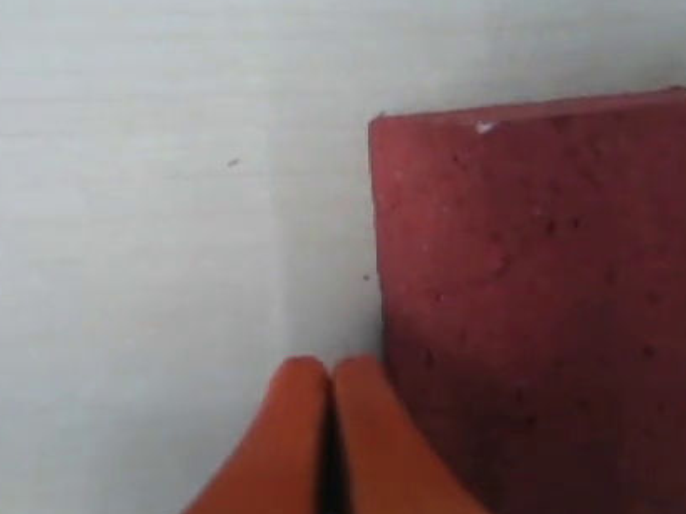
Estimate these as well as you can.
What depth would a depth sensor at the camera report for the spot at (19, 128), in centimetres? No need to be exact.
13cm
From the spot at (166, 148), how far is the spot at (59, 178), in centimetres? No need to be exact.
2cm
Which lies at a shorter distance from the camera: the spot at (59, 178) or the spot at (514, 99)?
the spot at (59, 178)
